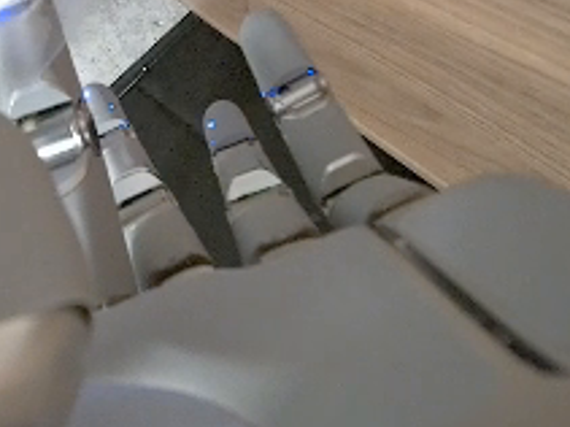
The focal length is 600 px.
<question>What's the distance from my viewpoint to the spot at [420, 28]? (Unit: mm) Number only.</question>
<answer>381</answer>
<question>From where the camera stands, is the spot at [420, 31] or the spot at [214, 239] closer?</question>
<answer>spot at [420, 31]</answer>
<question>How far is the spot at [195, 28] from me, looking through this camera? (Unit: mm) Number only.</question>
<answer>772</answer>
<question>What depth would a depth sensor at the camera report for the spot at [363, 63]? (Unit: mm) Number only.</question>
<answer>468</answer>
